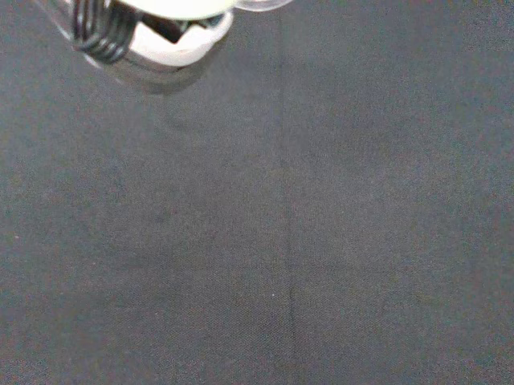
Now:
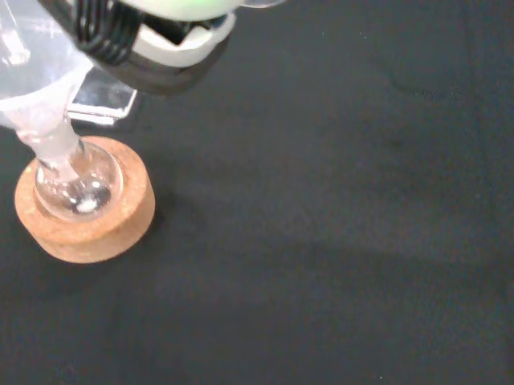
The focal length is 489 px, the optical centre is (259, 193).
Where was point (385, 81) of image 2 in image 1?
[160, 129]
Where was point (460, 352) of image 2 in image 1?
out of view
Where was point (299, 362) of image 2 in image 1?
out of view
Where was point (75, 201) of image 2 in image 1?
out of view
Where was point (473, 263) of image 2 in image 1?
out of view
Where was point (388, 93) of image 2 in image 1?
[161, 148]
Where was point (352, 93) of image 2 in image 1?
[108, 152]
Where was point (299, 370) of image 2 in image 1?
out of view
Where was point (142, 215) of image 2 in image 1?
out of view
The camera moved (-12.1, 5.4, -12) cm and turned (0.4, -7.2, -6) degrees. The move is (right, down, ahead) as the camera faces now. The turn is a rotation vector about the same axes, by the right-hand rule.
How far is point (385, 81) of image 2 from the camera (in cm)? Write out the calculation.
Same point in image 1: (160, 129)
Lens distortion: small
With the camera's turn undone = (160, 129) rotated by (-0.4, 7.2, 6) degrees = (230, 127)
Shift in x = 230 - 385 = -155 px
Pixels from centre = 230 - 259 = -29 px
Depth = (focal length · move right - pixels from centre · move ahead) / shift = (489 · (-12.1) - (-29) · (-12)) / (-155) = (-5916.9 - 348) / (-155) = -6264.9 / (-155) = 40.4 cm
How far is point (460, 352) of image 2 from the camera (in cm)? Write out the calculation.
Same point in image 1: out of view, so can't triangulate
Estimated depth ≈ 28.8 cm
